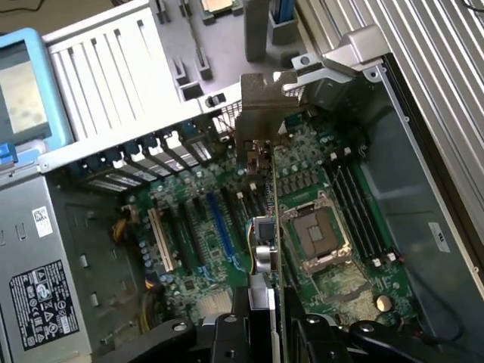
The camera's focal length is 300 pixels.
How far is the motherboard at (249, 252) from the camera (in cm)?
38.8
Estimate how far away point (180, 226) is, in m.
0.407
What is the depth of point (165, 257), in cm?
39.2
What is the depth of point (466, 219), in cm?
24.5
